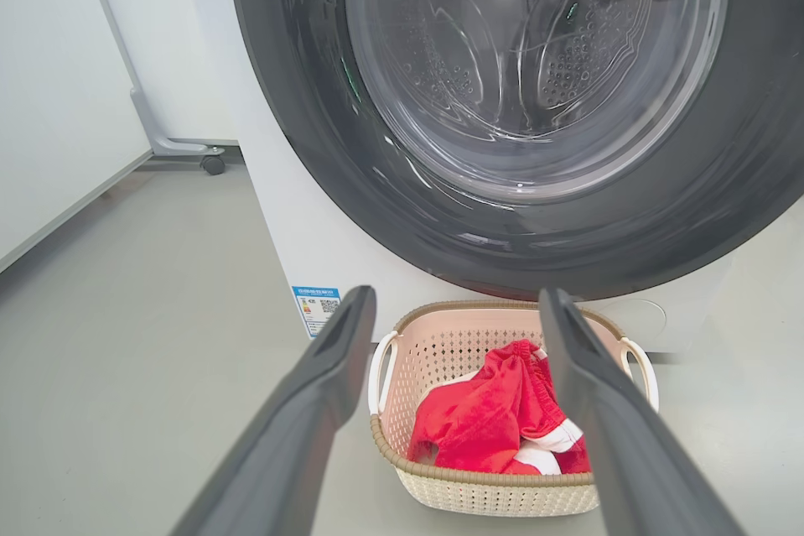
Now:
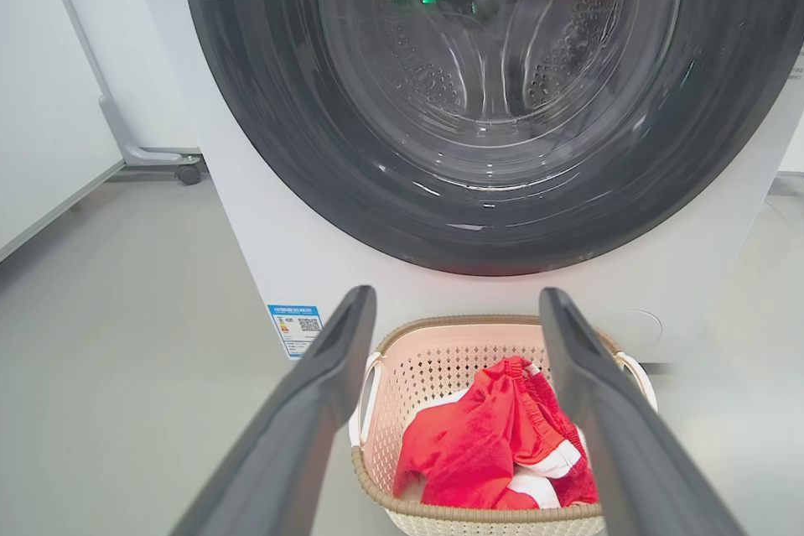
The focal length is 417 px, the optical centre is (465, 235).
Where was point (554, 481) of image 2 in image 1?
[557, 454]
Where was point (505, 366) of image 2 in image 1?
[514, 349]
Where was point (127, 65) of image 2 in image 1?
[158, 58]
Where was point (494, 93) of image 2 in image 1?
[510, 90]
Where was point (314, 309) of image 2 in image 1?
[336, 291]
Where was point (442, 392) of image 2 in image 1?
[453, 373]
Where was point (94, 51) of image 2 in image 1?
[126, 45]
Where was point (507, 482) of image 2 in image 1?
[514, 454]
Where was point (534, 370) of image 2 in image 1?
[541, 354]
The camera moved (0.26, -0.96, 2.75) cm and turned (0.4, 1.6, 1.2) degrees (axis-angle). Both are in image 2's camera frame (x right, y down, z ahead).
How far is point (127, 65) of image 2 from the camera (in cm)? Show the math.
Match in image 1: (158, 58)
Lens distortion: too large to triangulate
Estimated depth ~ 90.2 cm
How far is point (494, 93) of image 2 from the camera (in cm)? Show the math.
Match in image 1: (510, 90)
Lens distortion: small
With the camera's turn undone = (510, 90) rotated by (-0.4, -1.6, -1.2) degrees = (495, 93)
Parallax in x = 495 - 494 = 1 px, too small to triangulate
Estimated depth ~ 40.0 cm
